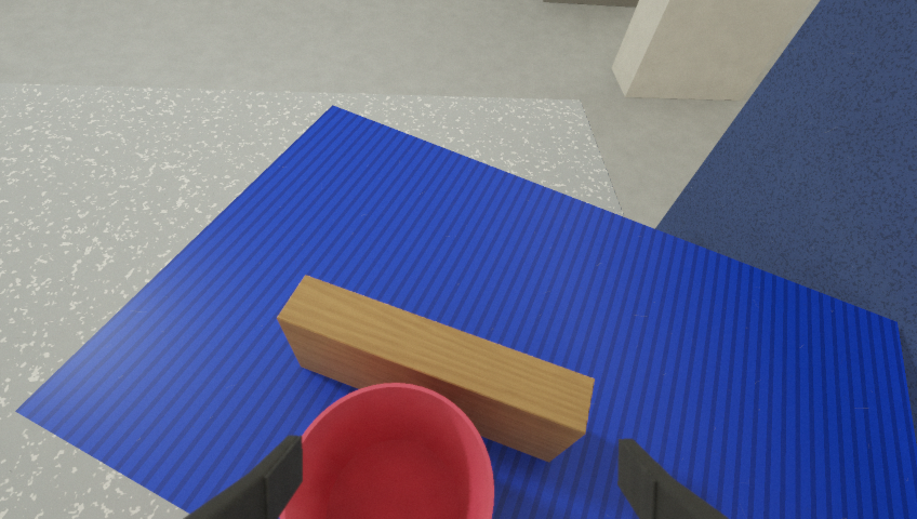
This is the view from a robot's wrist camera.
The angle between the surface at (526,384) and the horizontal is 0°.
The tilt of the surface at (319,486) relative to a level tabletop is 85°.
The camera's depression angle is 55°.
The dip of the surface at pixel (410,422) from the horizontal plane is 85°.
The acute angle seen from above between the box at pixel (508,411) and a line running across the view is 19°.
